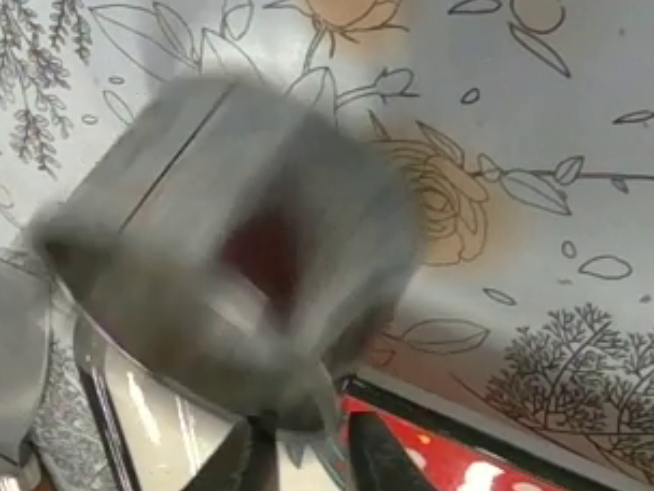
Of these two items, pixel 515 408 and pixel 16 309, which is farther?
pixel 16 309

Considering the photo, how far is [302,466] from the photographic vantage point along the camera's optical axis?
0.233m

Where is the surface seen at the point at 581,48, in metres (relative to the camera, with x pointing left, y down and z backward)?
(-0.035, -0.027, -0.130)

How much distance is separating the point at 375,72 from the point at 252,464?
69 millimetres

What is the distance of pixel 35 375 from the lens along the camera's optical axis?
288 millimetres

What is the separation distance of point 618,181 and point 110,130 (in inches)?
4.22

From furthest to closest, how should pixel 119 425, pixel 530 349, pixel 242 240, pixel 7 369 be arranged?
1. pixel 7 369
2. pixel 119 425
3. pixel 530 349
4. pixel 242 240

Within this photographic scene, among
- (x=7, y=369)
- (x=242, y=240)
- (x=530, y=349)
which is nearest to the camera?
(x=242, y=240)

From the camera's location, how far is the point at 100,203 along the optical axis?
146 mm

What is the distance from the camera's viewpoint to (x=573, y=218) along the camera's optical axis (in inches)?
5.78

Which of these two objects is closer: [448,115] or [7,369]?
[448,115]

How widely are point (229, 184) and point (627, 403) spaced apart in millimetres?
80

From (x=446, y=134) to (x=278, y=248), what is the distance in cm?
3.3

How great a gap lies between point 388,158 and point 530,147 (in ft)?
0.087

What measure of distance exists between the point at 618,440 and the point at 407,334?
0.044 meters

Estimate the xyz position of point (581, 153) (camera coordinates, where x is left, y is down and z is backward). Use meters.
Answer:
(-0.038, -0.013, -0.139)

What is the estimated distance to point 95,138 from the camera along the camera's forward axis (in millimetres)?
203

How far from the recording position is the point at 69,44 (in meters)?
0.188

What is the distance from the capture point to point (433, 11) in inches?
5.47

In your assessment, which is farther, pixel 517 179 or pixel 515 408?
pixel 515 408

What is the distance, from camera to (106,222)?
0.142m

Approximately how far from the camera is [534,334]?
0.166m

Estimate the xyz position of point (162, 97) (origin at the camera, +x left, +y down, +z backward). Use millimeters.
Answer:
(30, -27, -174)
